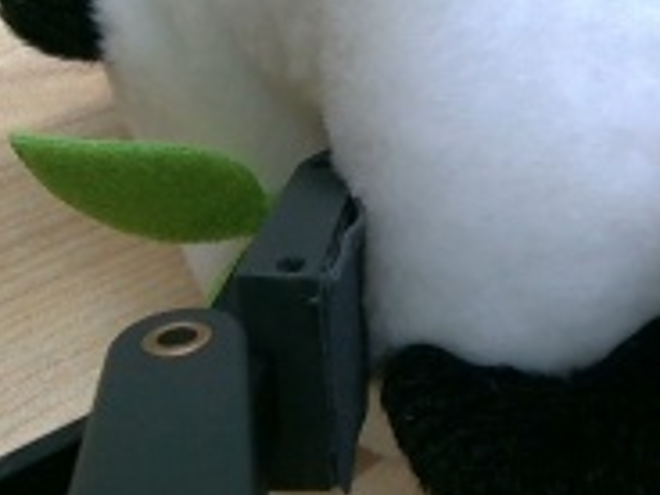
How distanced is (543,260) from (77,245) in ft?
0.334

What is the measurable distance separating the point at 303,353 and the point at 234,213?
0.131 feet

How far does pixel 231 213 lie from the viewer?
0.366 feet

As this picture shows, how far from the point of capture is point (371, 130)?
0.082 m

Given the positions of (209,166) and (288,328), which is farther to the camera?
(209,166)

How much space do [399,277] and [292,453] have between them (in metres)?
0.021

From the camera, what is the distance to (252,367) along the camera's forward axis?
0.072 meters

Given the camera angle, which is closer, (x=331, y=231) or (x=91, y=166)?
(x=331, y=231)

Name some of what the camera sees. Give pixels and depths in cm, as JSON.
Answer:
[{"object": "flat green felt leaf", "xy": [145, 184], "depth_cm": 11.0}]

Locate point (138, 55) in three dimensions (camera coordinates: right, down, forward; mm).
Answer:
(-25, -26, 108)

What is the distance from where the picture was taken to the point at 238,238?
0.119 meters

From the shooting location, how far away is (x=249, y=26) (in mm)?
92

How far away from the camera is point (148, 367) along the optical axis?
71 mm

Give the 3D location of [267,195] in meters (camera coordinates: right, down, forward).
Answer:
(-0.008, -0.007, 0.109)

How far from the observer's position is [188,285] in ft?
0.500

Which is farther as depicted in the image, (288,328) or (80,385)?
(80,385)

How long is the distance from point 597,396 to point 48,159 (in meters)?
0.079

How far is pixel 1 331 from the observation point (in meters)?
0.145
